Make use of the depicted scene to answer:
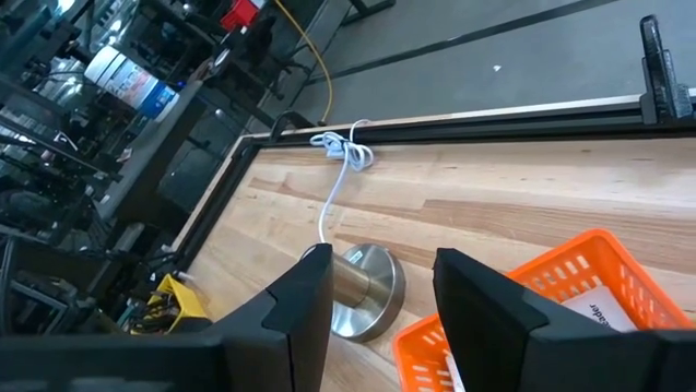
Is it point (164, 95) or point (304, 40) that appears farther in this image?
point (304, 40)

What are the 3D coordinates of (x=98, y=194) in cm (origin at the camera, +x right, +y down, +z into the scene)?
(-76.2, -0.3, 109.2)

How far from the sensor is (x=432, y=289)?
1.041 feet

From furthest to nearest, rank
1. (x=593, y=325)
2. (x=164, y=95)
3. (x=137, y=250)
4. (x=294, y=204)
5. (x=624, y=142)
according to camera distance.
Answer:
1. (x=164, y=95)
2. (x=137, y=250)
3. (x=294, y=204)
4. (x=624, y=142)
5. (x=593, y=325)

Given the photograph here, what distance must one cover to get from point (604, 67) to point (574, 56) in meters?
0.152

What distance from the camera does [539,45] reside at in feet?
5.199

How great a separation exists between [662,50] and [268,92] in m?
3.689

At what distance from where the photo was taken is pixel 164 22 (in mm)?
3441

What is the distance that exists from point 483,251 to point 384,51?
8.495ft

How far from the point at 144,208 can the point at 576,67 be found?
63.84 inches

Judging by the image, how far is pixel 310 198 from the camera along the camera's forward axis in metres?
0.545

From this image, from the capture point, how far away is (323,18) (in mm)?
3554

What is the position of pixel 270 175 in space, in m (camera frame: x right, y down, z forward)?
(-0.150, -0.040, 0.693)

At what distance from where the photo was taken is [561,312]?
0.062 meters

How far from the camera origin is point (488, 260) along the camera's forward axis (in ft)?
0.965

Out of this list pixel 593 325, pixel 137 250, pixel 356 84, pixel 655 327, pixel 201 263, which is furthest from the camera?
pixel 356 84

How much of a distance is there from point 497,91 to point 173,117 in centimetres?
135.4

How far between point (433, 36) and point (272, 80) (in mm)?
1873

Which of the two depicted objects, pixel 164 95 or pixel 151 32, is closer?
pixel 164 95

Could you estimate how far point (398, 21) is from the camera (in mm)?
2756

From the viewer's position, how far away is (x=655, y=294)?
16.2 centimetres

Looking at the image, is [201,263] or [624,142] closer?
[624,142]

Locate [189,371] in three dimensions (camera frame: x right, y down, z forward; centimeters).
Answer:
(-1.6, 1.8, 3.6)
